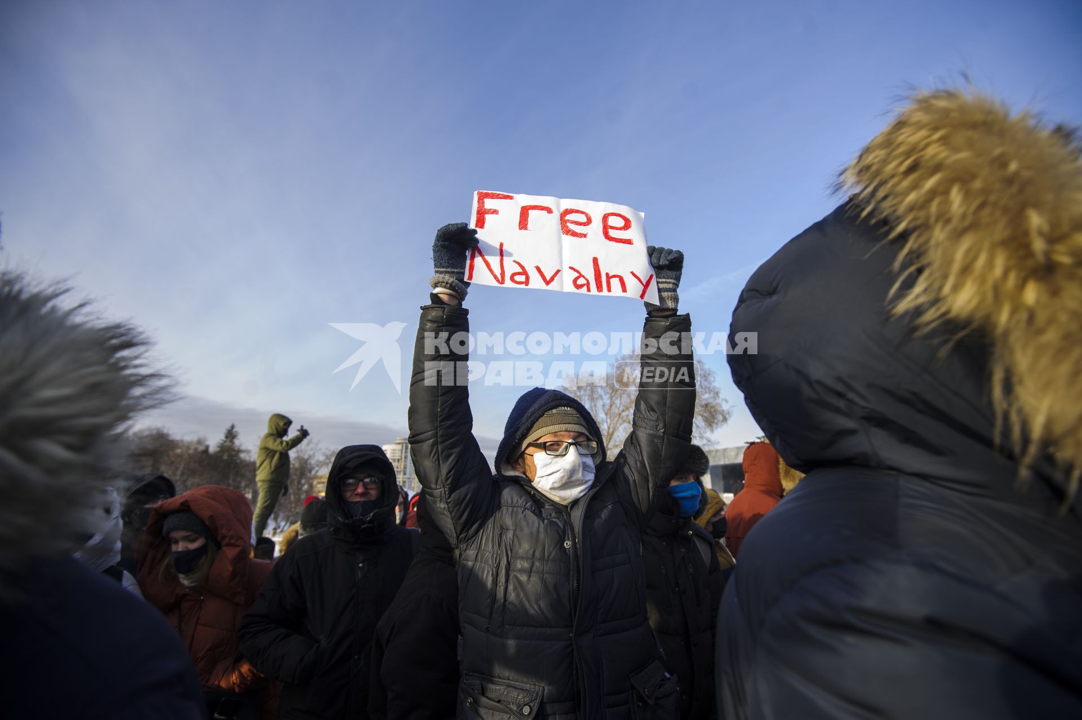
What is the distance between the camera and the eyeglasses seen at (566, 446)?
1.38 meters.

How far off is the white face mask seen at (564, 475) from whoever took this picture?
1.35 meters.

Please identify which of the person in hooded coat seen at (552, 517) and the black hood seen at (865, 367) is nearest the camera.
The black hood.

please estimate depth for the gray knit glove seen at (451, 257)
1.42 meters.

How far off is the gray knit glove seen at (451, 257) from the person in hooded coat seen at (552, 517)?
0.58 meters.

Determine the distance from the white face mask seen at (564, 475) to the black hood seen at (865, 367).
0.81 meters.

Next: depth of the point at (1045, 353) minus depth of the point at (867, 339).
-0.08 meters.

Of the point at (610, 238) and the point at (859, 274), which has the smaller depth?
The point at (859, 274).

